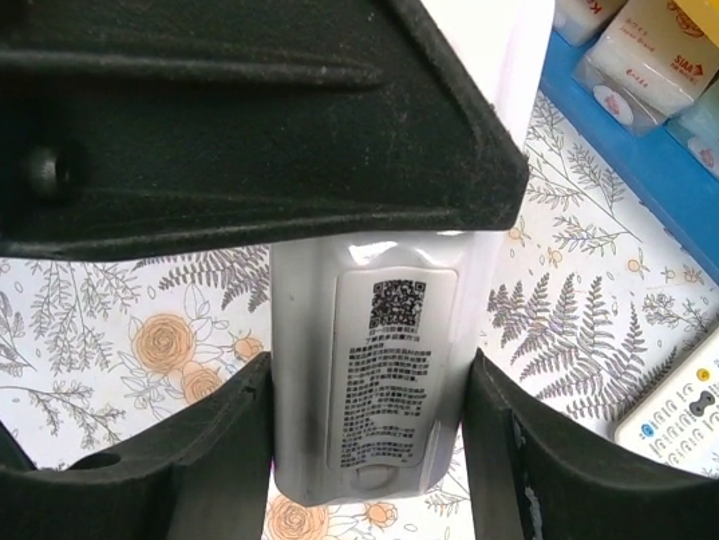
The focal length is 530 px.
Query: What's the z-distance of the remote control seen at column 370, row 370 from the camera?
Options: 22 centimeters | 44 centimeters | 11 centimeters
Result: 11 centimeters
Query: Ranking point column 56, row 71 and point column 509, row 106 by distance from the camera, which comes out farther?
Options: point column 509, row 106 | point column 56, row 71
Result: point column 509, row 106
Query: Straight-line distance, the remote control seen at column 370, row 370 to point column 406, row 190?
Options: 4 centimeters | 7 centimeters
Result: 4 centimeters
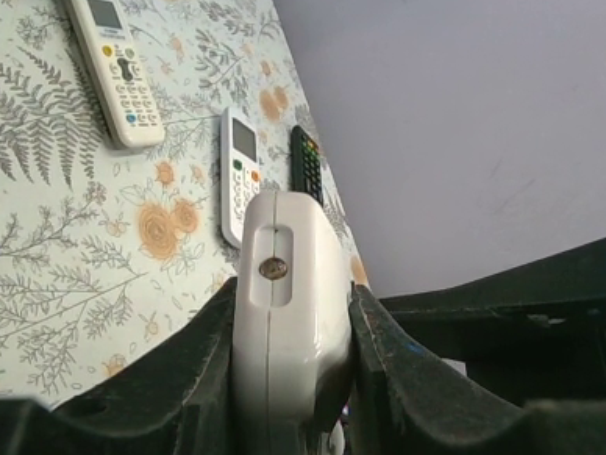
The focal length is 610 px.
Query: What's the z-distance of the long white remote control seen at column 286, row 357 from the camera?
Options: 4 centimeters | 17 centimeters | 10 centimeters | 6 centimeters
Result: 10 centimeters
Query: Ranking point column 261, row 78 and point column 308, row 8 by distance from the camera, which comes out farther?
Options: point column 308, row 8 | point column 261, row 78
Result: point column 308, row 8
Query: Straight-line distance, the long white remote control seen at column 286, row 357 to point column 605, row 69?
Options: 72 centimeters | 31 centimeters | 48 centimeters
Result: 72 centimeters
